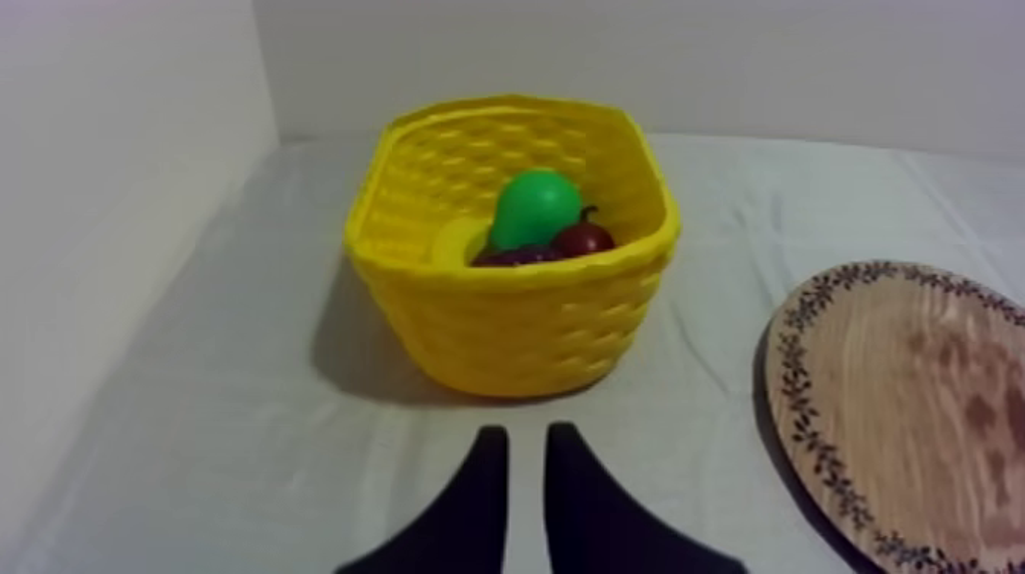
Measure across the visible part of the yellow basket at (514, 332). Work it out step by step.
Actual size ≈ 17.0 cm
Edges: (348, 246), (671, 246)
Size in pixels = 671 - 348 = 323 px
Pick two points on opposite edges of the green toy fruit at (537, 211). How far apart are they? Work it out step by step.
Actual size ≈ 6.4 cm
Edges: (496, 211), (580, 211)
Size in pixels = 580 - 496 = 84 px
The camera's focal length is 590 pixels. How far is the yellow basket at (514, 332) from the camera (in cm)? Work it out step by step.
Depth = focal length * actual size / size in pixels = 590 * 17.0 / 323 = 31.1 cm
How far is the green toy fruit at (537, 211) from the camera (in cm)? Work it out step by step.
Depth = focal length * actual size / size in pixels = 590 * 6.4 / 84 = 45.0 cm
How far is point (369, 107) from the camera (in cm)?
67.4
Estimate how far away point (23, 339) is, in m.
0.301
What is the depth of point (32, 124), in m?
0.297
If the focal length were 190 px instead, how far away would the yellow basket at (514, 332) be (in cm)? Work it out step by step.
Depth = focal length * actual size / size in pixels = 190 * 17.0 / 323 = 10.0 cm
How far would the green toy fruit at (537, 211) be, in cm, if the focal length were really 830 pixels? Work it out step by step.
Depth = focal length * actual size / size in pixels = 830 * 6.4 / 84 = 63.2 cm
